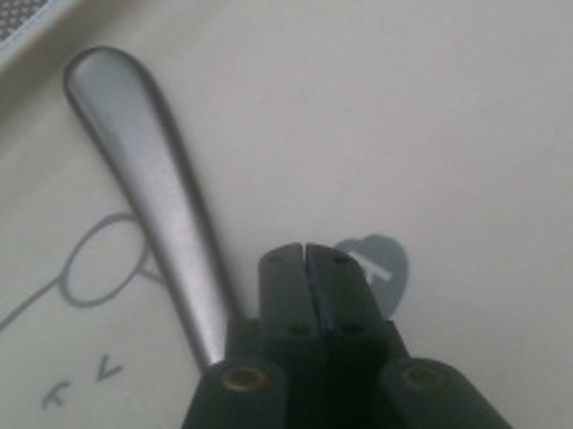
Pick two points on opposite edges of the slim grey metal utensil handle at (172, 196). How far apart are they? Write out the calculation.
Actual size ≈ 1.4 cm
Opposite edges: (137, 214), (195, 185)
Size in the image = √((195 - 137)² + (214 - 185)²) = 65 px
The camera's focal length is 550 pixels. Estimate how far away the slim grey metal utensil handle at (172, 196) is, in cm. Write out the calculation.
Distance = focal length × actual size / size in the image = 550 × 1.4 / 65 = 11.8 cm
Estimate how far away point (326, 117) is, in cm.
12.4
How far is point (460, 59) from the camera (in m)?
0.129
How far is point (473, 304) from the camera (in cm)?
11.7
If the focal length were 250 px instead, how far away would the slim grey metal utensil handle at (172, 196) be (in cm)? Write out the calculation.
Distance = focal length × actual size / size in the image = 250 × 1.4 / 65 = 5.4 cm
